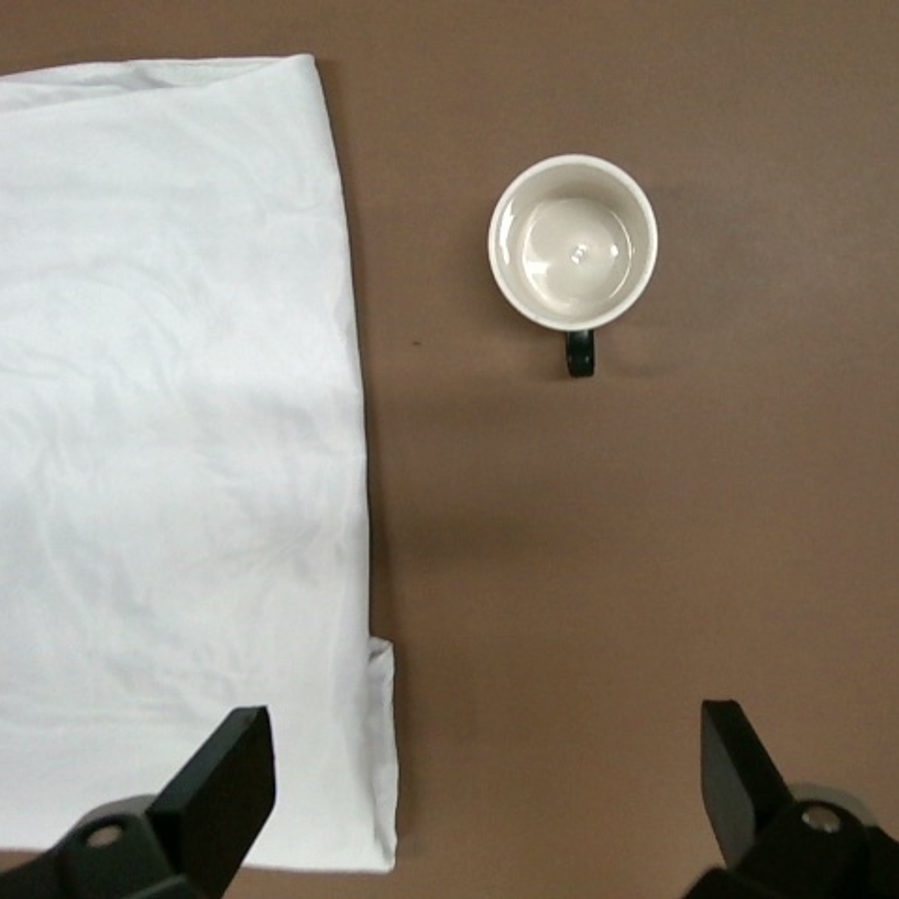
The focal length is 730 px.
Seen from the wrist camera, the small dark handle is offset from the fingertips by 40 mm right.
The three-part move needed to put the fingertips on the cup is 38 mm right, 160 mm up and 336 mm forward.
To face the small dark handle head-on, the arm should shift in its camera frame up.
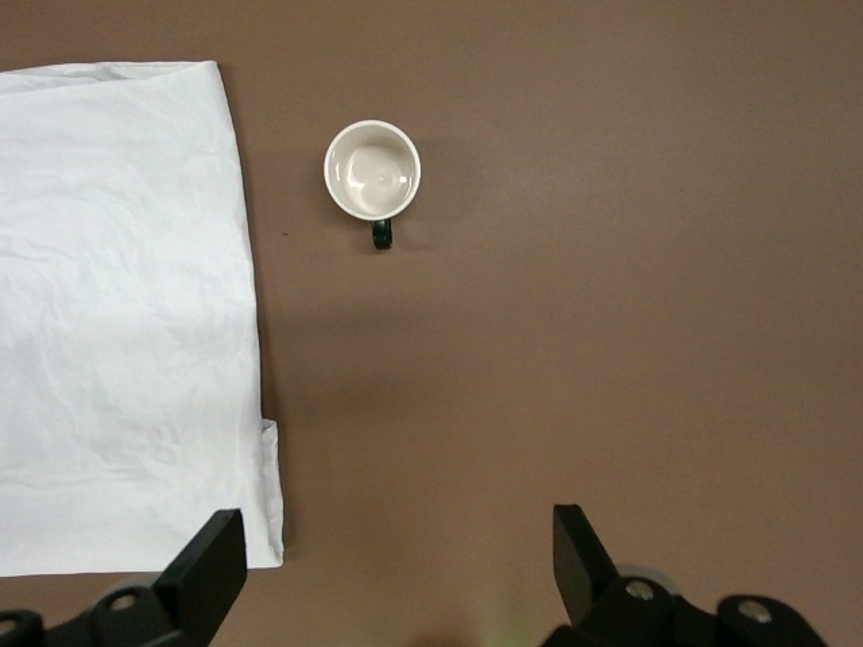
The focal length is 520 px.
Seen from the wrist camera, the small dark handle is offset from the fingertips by 39 mm left.
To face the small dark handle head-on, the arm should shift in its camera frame up.
